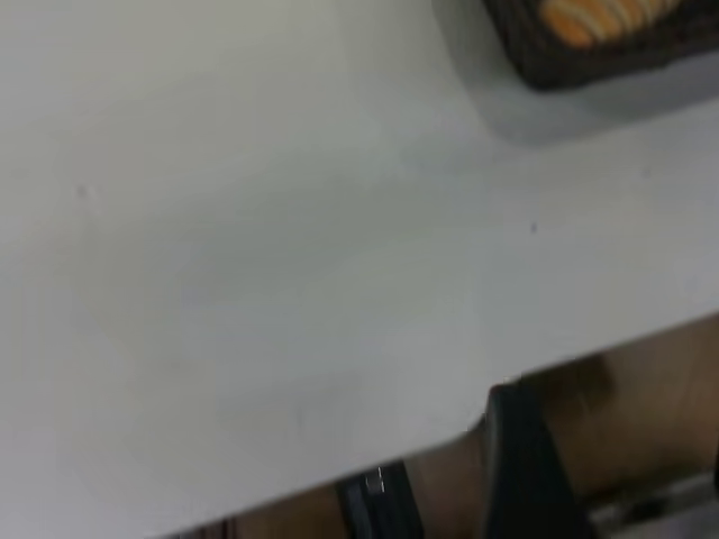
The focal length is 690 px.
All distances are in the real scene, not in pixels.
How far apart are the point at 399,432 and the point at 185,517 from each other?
13.4cm

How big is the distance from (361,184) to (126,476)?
0.765 feet

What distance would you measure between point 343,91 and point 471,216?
126mm

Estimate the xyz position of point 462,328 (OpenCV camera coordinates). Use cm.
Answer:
(6.0, 3.2, 43.5)

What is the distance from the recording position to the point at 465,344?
0.432 m

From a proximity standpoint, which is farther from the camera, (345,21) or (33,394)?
(345,21)

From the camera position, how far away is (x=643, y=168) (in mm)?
464

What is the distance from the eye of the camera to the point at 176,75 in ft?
1.582

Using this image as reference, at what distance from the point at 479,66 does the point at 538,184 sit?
0.316ft

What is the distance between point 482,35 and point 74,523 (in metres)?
0.413

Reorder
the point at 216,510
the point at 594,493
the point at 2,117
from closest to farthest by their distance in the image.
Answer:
the point at 216,510 → the point at 2,117 → the point at 594,493

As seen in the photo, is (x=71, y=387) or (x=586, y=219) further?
(x=586, y=219)

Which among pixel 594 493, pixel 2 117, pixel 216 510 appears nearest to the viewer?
pixel 216 510

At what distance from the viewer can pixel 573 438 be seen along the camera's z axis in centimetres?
128.2

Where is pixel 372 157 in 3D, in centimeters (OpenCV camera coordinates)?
(0.4, -8.2, 46.6)

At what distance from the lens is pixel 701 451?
1.280 metres

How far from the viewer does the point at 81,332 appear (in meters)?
0.434

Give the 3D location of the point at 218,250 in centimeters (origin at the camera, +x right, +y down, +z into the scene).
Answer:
(-9.7, -1.8, 44.8)

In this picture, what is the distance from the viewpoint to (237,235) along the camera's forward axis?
45.1cm

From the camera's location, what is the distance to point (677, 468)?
1.272 metres

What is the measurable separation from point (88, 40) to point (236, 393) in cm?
27.3

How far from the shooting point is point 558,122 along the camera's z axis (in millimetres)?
473
